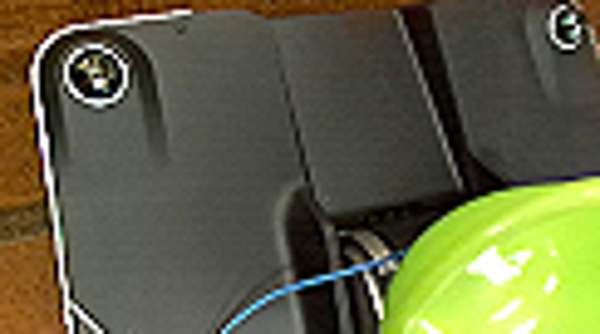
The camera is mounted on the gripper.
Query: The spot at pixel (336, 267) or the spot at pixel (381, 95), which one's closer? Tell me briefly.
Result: The closer one is the spot at pixel (336, 267).
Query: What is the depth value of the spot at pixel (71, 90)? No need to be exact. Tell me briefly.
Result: 16 inches from the camera.
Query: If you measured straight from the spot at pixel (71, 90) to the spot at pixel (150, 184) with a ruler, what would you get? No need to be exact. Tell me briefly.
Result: They're about 4 inches apart.
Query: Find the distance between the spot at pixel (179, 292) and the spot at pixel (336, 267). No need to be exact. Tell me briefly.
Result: Best guess: 5 inches.
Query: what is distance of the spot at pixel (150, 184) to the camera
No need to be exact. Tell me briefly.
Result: I'd say 16 inches.
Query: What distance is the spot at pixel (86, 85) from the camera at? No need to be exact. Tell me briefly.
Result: 16 inches, roughly.
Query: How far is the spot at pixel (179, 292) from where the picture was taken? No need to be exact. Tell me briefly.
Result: 15 inches from the camera.
